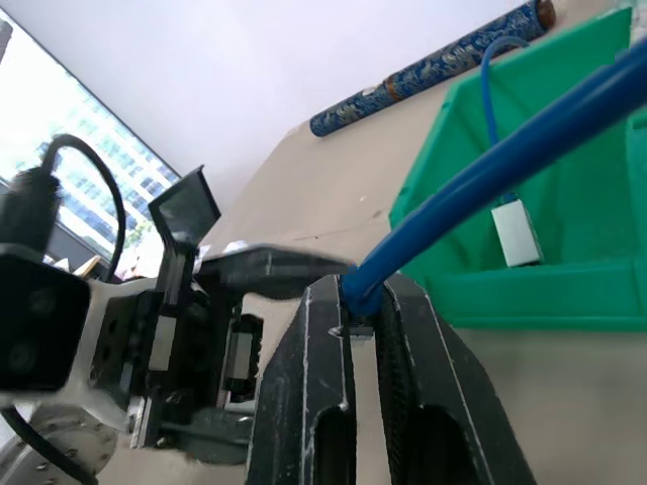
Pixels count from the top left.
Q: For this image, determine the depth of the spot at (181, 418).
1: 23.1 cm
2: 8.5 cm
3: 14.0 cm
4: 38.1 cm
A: 3
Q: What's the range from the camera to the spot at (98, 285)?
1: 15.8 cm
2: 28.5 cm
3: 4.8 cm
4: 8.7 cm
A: 1
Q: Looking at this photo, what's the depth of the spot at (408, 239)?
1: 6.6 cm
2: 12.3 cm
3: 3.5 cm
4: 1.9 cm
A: 1
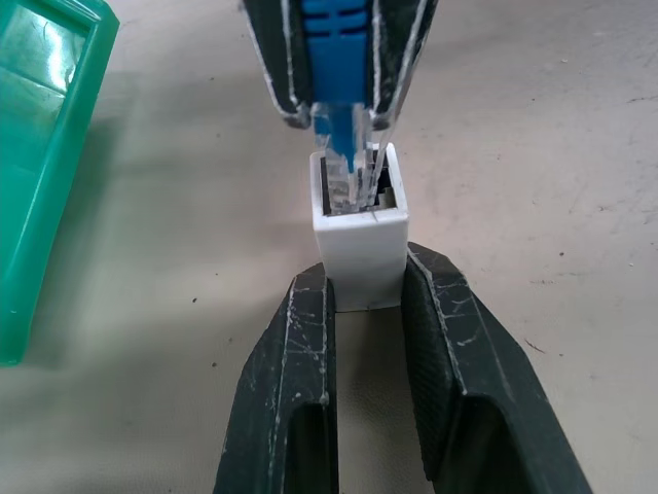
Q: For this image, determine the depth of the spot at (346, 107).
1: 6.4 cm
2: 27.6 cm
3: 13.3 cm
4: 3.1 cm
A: 1
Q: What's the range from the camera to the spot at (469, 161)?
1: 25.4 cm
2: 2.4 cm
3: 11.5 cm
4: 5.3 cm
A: 3
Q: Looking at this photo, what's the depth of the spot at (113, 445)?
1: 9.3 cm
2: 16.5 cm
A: 1
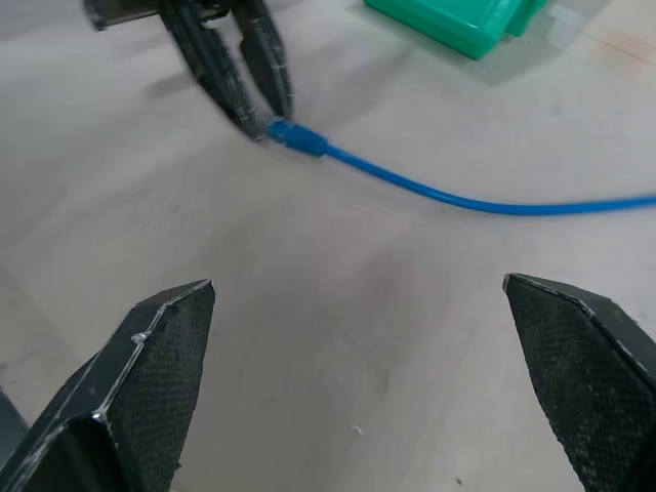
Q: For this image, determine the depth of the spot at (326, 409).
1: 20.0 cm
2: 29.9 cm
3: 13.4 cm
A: 3
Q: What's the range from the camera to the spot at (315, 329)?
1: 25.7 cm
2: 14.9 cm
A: 2
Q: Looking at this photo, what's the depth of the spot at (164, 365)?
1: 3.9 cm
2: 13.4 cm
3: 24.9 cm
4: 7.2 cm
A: 4
